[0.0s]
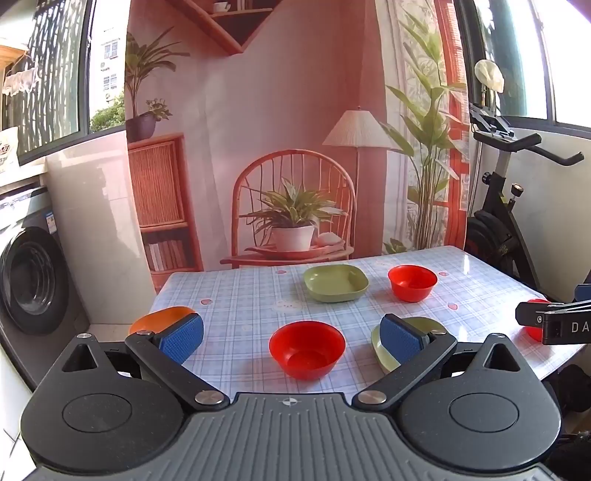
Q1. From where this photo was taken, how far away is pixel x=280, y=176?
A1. 85.8 centimetres

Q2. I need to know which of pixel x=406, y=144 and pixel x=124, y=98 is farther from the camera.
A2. pixel x=406, y=144

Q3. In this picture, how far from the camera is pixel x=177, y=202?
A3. 84.0 centimetres

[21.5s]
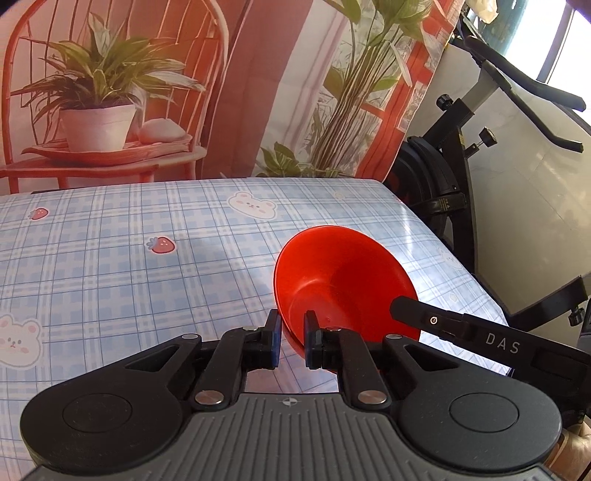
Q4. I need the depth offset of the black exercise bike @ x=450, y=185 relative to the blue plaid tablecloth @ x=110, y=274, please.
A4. 45.2 centimetres

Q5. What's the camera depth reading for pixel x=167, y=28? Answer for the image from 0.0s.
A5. 61.7 centimetres

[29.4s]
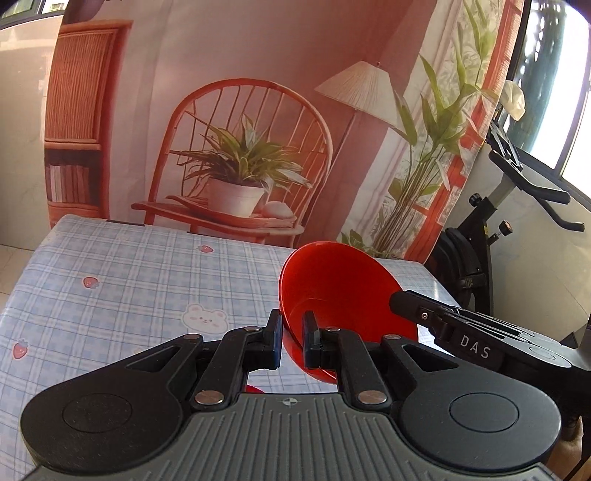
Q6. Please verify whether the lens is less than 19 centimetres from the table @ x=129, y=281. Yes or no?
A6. no

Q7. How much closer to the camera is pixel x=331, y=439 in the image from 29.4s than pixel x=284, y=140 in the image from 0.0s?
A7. 76.9 centimetres

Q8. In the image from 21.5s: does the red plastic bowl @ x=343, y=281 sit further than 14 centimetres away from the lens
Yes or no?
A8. yes

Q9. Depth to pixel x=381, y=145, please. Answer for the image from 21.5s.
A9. 66.8 centimetres

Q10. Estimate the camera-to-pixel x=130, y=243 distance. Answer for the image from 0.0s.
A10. 118.1 centimetres

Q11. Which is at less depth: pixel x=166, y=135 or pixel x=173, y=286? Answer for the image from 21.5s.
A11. pixel x=173, y=286

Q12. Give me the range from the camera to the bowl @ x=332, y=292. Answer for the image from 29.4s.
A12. 22.3 centimetres

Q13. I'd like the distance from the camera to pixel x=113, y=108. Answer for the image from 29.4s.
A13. 45.6 centimetres

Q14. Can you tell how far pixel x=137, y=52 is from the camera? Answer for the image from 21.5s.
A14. 29.8 centimetres

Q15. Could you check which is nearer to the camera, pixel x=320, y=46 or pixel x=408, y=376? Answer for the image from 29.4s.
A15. pixel x=408, y=376

